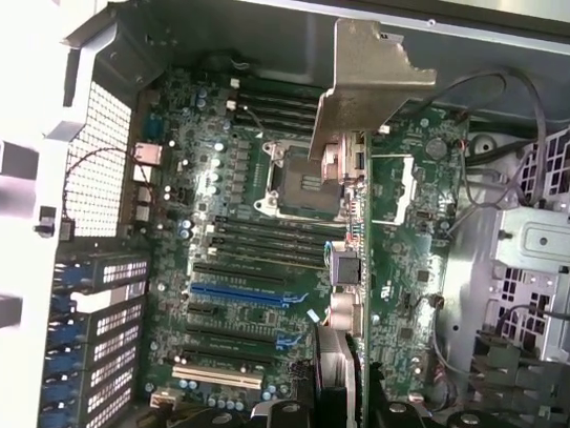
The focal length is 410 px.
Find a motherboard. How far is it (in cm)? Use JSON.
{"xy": [261, 242], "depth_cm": 40.1}
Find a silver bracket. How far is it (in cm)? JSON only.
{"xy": [539, 241], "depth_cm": 32.6}
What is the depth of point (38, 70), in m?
0.410
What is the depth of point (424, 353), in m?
0.410
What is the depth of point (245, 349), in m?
0.407
